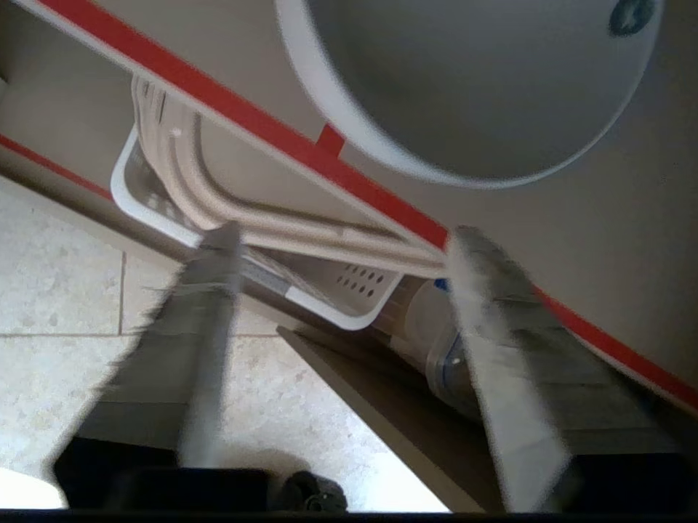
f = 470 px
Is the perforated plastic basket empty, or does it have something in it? The basket has something in it.
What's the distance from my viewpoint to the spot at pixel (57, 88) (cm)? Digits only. 48
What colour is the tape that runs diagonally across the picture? Red
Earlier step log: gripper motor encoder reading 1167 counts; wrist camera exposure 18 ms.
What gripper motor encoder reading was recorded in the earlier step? 1167 counts
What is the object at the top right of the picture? A round white bowl-like container
